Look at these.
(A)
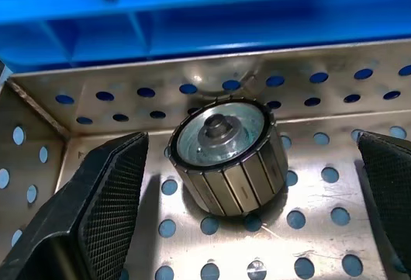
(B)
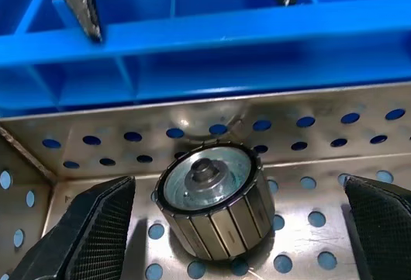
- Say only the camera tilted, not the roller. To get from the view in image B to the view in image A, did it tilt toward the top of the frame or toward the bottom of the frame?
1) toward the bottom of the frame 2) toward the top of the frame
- 1
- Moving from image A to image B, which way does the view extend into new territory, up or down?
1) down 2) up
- 2
